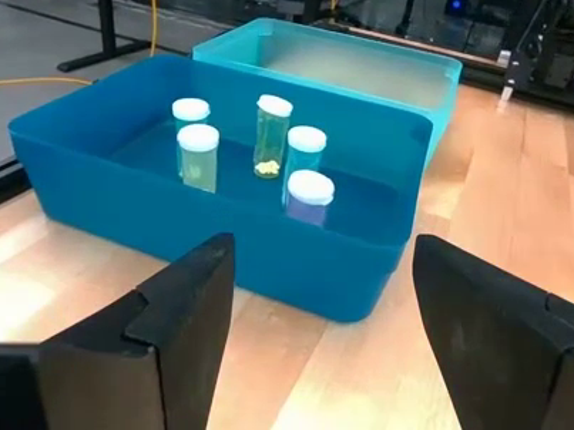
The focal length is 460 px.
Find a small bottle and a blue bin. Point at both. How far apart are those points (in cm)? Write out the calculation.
Small bottle: at (274, 108), depth ≈ 35.8 cm
Blue bin: at (94, 143), depth ≈ 36.4 cm
Offset across the image ≈ 14.4 cm
Depth offset = 36.4 - 35.8 = 0.6 cm
Distance = sqrt(offset across the image^2 + depth offset^2) = sqrt(14.4^2 + 0.6^2) = 14.4 cm
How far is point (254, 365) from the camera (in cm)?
24.0
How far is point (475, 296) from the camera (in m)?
0.076
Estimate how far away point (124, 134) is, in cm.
39.6
